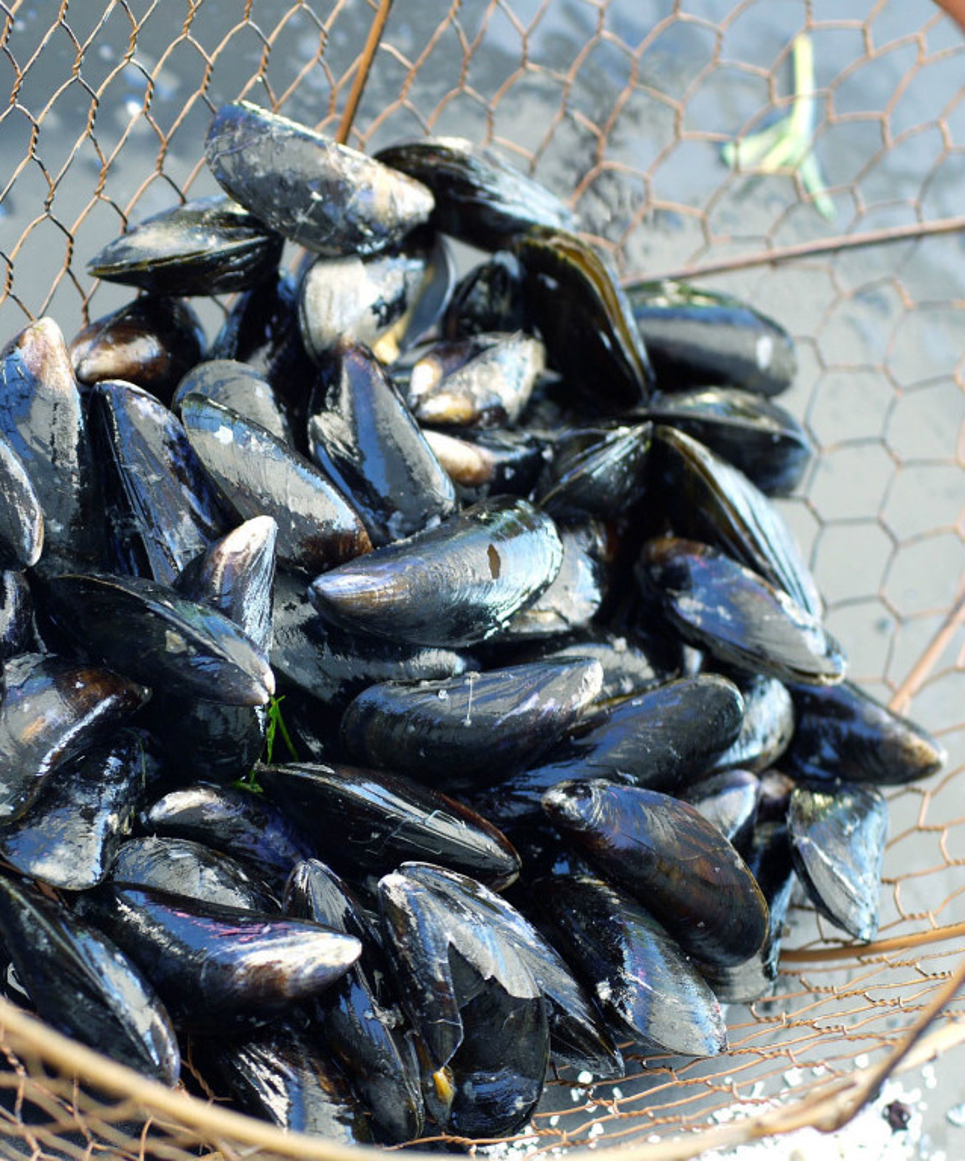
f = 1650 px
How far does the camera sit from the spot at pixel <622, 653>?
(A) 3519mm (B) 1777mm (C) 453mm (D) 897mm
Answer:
(C)
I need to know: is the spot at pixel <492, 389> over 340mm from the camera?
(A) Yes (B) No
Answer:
(A)
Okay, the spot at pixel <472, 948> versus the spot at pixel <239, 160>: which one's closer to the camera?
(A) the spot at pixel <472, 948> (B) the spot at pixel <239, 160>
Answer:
(A)
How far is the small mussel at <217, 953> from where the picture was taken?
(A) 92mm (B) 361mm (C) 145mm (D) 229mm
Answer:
(B)
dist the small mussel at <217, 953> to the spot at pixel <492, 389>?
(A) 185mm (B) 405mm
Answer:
(A)
